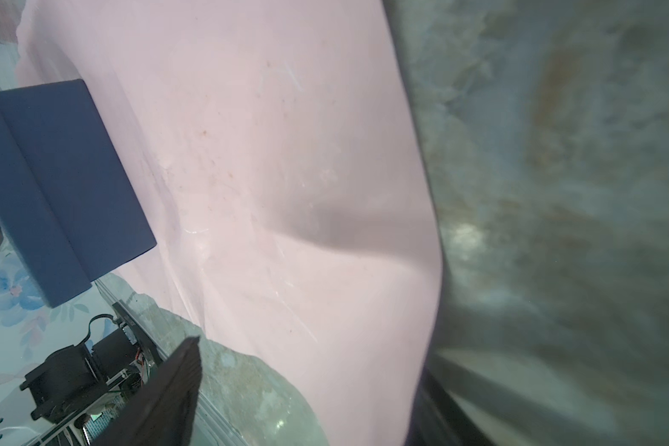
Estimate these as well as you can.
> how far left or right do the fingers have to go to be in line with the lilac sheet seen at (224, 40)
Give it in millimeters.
That's 18mm to the left.
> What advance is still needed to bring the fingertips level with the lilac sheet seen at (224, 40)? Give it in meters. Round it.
0.03m or so.
